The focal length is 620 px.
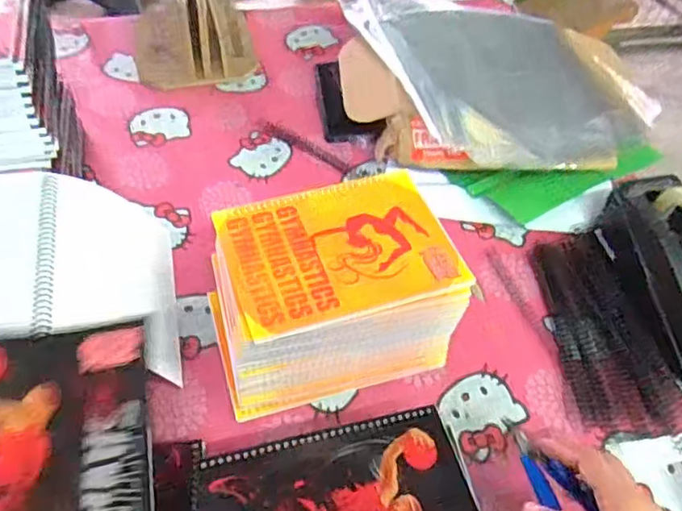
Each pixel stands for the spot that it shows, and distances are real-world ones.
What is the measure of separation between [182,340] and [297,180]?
0.830 ft

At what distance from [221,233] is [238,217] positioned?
0.023 m

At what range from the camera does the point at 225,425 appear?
22.04 inches

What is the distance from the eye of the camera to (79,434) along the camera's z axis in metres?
0.401

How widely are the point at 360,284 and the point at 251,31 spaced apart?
0.587 m

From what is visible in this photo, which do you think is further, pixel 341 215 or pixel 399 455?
pixel 341 215

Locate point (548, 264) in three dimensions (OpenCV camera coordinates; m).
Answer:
(0.230, 0.010, 0.689)

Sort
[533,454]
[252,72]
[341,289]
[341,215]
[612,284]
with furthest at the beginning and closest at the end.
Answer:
[252,72], [612,284], [341,215], [341,289], [533,454]

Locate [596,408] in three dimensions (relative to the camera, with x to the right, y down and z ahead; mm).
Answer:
(239, 143, 582)

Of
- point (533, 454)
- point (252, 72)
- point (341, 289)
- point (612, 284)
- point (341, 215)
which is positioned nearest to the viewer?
point (533, 454)

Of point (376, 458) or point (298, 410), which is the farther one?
point (298, 410)

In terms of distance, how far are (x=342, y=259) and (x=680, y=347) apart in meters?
0.341

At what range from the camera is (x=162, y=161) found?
76.6 cm

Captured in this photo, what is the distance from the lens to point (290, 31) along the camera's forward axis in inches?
37.96

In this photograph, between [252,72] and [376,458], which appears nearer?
[376,458]

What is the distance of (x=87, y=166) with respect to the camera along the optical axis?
2.483 feet

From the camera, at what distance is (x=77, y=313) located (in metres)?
0.520

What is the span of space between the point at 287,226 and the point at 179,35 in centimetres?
47.6

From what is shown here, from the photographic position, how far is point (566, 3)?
4.842ft

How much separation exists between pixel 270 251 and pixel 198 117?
1.135ft

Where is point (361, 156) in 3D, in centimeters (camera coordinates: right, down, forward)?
(2.5, -12.4, 77.9)

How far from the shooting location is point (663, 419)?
57.1 centimetres

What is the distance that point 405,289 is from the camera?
0.529 metres
